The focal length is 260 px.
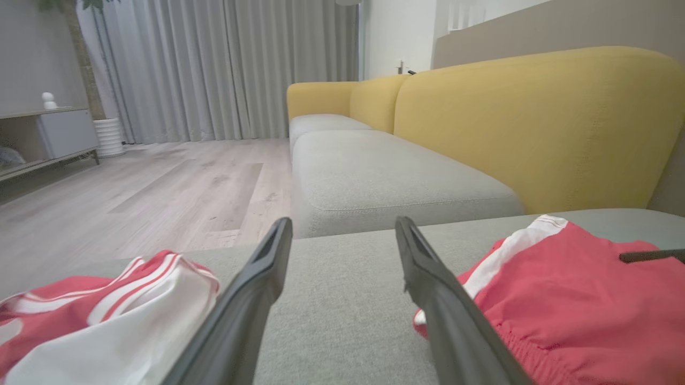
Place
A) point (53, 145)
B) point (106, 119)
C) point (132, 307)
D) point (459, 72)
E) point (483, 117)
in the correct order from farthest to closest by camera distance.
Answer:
point (106, 119), point (53, 145), point (459, 72), point (483, 117), point (132, 307)

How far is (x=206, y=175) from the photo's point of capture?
198.0 cm

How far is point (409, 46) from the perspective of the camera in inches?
78.46

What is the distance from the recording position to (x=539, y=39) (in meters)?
0.958

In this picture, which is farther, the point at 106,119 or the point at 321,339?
the point at 106,119

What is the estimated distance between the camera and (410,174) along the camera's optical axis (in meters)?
0.699

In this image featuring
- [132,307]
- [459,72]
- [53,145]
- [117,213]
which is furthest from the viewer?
[53,145]

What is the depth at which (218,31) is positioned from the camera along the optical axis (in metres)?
3.003

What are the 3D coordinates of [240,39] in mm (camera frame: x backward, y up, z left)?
(-3077, 1982, 1231)

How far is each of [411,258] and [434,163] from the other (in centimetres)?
77.4

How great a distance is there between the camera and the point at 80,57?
2.279 m

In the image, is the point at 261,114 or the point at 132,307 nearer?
the point at 132,307

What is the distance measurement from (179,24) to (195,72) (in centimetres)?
52.2

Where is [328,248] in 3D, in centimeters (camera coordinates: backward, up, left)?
(-34.3, -5.8, 1.8)

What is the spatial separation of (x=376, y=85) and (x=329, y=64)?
1840 mm

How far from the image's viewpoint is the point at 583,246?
295mm

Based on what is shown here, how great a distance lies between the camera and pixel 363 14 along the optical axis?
9.989 feet

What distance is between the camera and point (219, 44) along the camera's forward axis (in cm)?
305.2

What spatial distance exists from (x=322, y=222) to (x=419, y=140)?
0.906 m

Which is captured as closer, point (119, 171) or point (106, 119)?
point (119, 171)

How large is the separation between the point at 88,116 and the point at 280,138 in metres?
1.898

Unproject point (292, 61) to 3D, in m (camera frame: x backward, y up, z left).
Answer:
(-3.280, 1.807, 0.628)

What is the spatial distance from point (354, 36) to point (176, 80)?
2.266 meters
